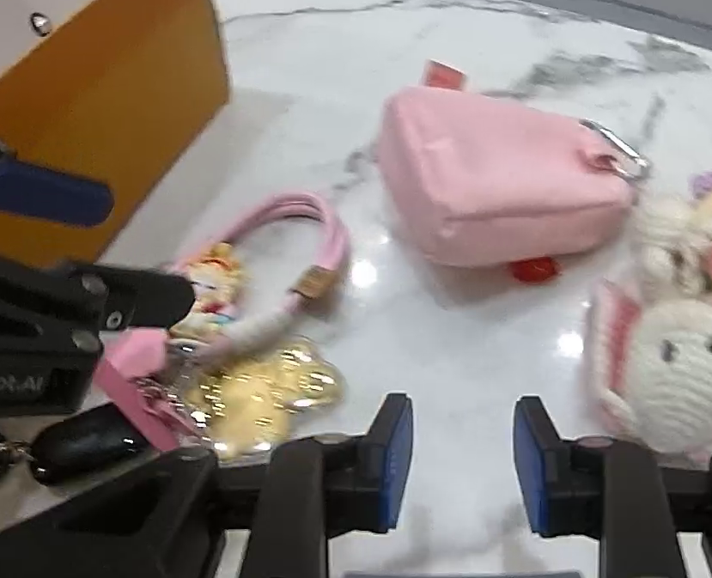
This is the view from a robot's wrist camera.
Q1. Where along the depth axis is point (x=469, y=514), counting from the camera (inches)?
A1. 9.0in from the camera.

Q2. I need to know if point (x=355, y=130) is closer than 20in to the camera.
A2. Yes

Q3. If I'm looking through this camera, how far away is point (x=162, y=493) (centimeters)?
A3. I'd estimate 8.5cm.

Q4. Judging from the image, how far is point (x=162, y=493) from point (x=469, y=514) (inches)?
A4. Somewhere around 6.6in.

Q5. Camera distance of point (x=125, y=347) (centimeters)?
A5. Depth: 27.1cm.

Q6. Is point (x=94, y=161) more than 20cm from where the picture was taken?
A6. Yes

